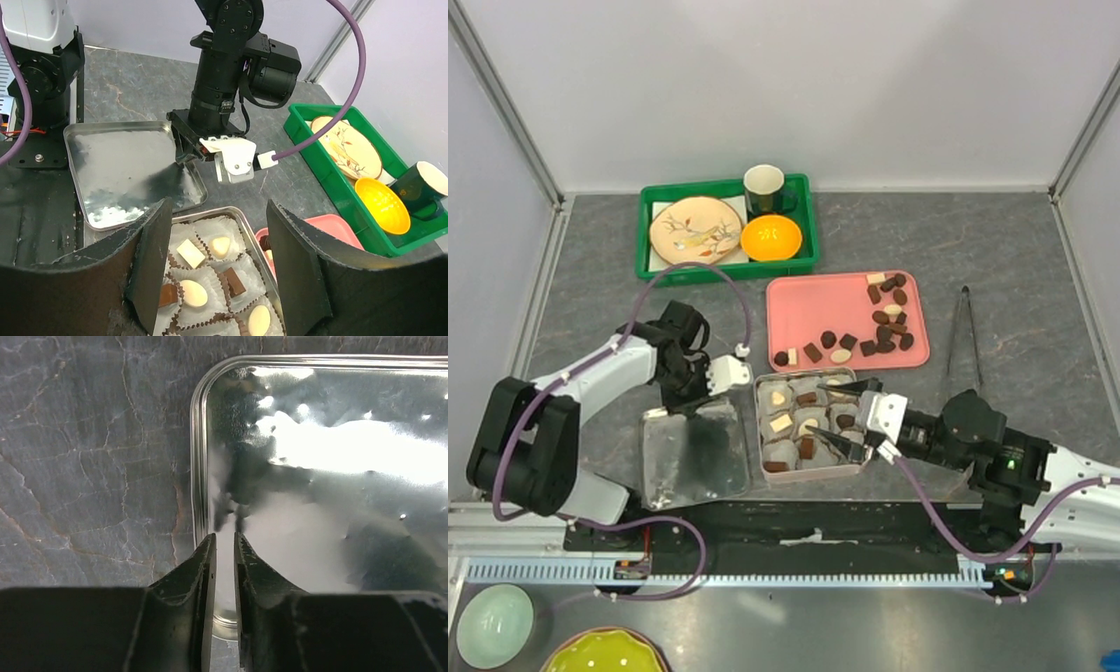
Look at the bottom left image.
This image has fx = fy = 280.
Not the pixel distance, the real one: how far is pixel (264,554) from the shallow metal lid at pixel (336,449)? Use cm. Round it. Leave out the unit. 7
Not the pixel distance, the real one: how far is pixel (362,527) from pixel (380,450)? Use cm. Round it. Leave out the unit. 5
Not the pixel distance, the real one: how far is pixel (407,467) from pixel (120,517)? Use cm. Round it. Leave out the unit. 15
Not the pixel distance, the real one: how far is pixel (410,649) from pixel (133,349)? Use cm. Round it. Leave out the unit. 12
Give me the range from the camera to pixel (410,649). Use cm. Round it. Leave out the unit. 3
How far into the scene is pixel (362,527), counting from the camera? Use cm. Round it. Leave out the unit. 15
